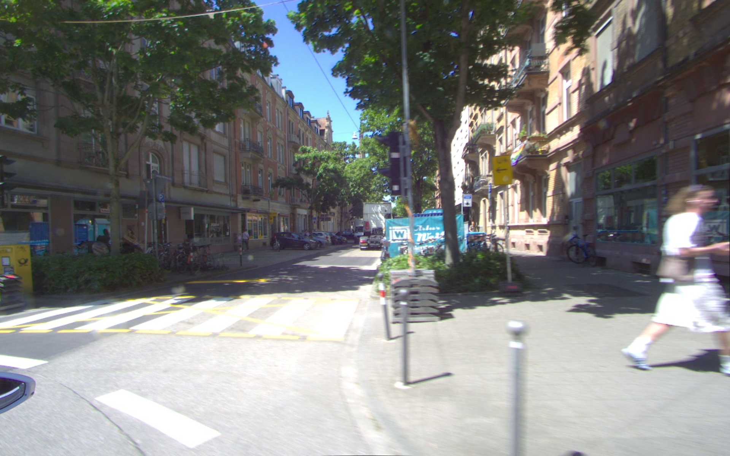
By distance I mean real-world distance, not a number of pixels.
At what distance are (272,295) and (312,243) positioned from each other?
21.1m

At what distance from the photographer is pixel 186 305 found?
799cm

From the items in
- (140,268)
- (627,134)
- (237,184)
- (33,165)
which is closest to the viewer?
(627,134)

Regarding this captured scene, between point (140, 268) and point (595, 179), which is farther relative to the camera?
point (595, 179)

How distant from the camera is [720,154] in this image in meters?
8.47

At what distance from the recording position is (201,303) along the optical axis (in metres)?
8.79

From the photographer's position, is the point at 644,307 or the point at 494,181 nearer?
the point at 644,307

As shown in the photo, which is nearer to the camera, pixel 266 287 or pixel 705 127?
pixel 705 127

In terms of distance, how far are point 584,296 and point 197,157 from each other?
2464 cm

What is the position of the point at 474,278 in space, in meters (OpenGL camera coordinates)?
(2.62, -1.00, -8.96)

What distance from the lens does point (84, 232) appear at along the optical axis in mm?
18436

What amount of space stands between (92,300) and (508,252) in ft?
57.0

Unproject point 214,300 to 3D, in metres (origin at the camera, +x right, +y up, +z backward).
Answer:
(-3.49, -1.46, -8.60)

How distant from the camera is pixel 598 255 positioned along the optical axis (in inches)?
450

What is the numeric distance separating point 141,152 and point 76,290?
1208 centimetres

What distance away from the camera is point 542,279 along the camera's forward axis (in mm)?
9834

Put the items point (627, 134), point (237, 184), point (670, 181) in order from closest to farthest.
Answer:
point (670, 181) < point (627, 134) < point (237, 184)

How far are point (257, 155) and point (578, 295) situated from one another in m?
29.3

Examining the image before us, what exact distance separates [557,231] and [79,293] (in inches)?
634

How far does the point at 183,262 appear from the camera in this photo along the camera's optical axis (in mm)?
14427

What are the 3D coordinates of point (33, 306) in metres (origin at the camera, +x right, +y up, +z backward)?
(-7.64, -1.57, -8.58)

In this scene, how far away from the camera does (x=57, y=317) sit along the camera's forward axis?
23.3ft

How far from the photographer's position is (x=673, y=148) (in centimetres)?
803
